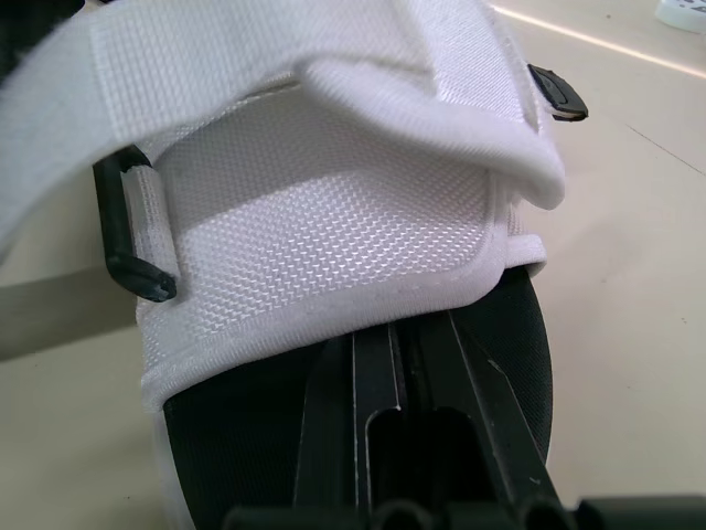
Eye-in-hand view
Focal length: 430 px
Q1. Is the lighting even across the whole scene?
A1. No, some areas are brightly lit while others fall into shadow.

Q2. Camera-to-black footbed @ <221, 442> range? Reply in plain English.
A2. 8.5cm or so.

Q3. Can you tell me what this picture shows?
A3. A black gripper reaches toward what looks like a sandal or slipper with white woven straps and a black sole, resting on a pale, smooth surface.

